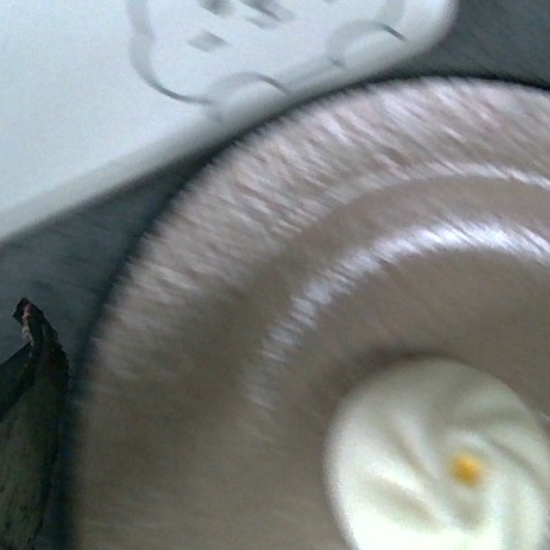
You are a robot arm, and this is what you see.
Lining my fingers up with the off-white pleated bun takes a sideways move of 4cm to the right.
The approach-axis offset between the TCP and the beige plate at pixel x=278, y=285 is 8cm.
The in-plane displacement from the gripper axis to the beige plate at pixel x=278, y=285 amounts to 1cm to the left and 5cm down.
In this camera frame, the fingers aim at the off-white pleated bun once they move down.
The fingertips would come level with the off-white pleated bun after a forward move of 4cm.
